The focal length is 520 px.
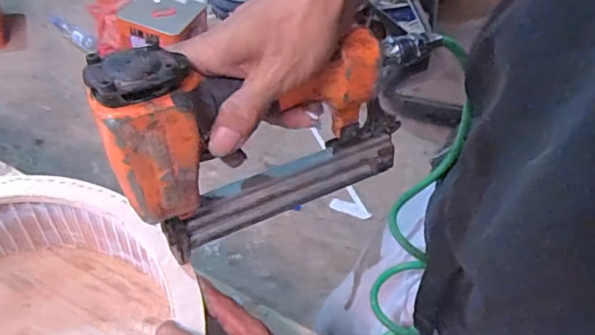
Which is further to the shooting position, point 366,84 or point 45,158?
point 45,158

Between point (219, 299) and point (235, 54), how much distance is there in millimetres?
191

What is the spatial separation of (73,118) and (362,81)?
1.548 metres

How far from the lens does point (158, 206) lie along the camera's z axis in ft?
1.111

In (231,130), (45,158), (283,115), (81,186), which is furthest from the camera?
(45,158)

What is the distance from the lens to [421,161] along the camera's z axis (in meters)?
1.739

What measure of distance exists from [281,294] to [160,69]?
1.153 m

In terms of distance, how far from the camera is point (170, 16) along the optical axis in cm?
174.4

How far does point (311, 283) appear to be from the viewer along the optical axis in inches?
55.45

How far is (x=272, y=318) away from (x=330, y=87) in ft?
0.793

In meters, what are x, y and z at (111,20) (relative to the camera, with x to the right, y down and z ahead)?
(-0.710, -0.559, 1.973)

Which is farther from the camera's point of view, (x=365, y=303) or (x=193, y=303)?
(x=365, y=303)

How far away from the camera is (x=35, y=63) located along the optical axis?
179.7 cm

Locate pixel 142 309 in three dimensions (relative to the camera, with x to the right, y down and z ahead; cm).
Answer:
(-14.5, 13.3, 48.3)

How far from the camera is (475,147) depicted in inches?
14.97

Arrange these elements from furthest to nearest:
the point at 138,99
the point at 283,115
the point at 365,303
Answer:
the point at 365,303 → the point at 283,115 → the point at 138,99

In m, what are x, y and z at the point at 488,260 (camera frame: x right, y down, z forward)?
(0.124, 0.061, 0.337)

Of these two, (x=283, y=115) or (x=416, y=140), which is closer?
(x=283, y=115)

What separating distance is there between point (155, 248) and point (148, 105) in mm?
164

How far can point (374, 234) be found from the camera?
1475 mm

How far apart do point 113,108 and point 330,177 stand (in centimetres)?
19.9

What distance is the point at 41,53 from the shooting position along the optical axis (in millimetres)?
1815

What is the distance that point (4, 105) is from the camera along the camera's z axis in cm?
167.9
